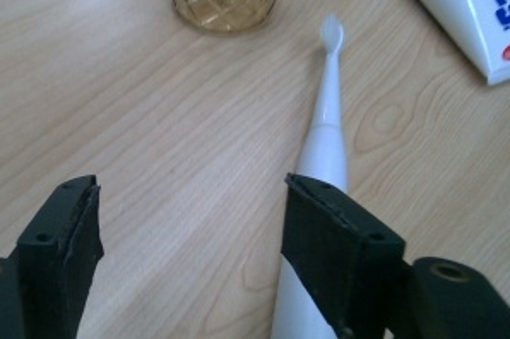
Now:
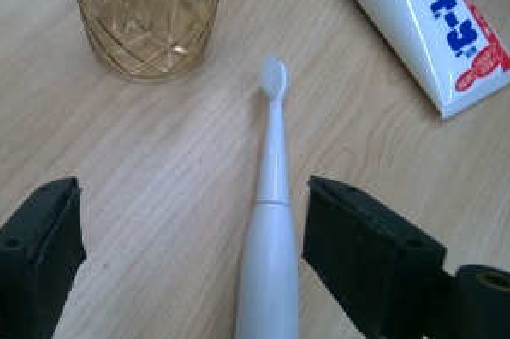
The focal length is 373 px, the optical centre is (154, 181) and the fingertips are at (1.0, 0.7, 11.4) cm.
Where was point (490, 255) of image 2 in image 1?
out of view
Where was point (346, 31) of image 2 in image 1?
[399, 11]
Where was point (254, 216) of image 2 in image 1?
[309, 139]
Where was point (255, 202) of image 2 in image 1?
[311, 127]
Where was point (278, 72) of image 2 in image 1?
[336, 29]
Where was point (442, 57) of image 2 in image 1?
[490, 31]
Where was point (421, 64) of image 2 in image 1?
[470, 35]
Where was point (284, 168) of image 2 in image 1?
[339, 104]
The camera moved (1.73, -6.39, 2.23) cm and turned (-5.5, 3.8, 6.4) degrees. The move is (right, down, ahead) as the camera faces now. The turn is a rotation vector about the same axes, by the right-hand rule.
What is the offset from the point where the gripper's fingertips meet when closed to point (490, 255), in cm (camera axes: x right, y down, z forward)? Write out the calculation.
Match in image 1: out of view, so can't triangulate
Estimated depth: about 17.7 cm
Right of the camera: about 16.1 cm
Down from the camera: about 3.6 cm
Offset = (right, down, depth) - fingertips = (16.1, 3.6, 17.7) - (1.0, 0.7, 11.4) = (15.1, 2.9, 6.3) cm
Would closing now pinch that exact spot? no
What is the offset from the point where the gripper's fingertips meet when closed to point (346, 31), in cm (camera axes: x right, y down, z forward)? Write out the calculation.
Match in image 1: (399, 11)
Lens distortion: small
Without the rotation = (399, 11) rotated by (5.5, -3.8, -6.4) degrees = (354, -52)
Disparity in y = -52 - 31 = -83 px
Pixels from centre = -52 - 181 = -233 px
Depth = (focal length * move down - pixels from centre * move ahead) / disparity = (373 * (-6.39) - (-233) * 2.23) / (-83) = (-2383.47 - (-519.59)) / (-83) = -1863.88 / (-83) = 22.5 cm
Right of the camera: about 11.8 cm
Down from the camera: about -9.1 cm
Offset = (right, down, depth) - fingertips = (11.8, -9.1, 22.5) - (1.0, 0.7, 11.4) = (10.8, -9.8, 11.1) cm
Would closing now pinch that exact spot? no
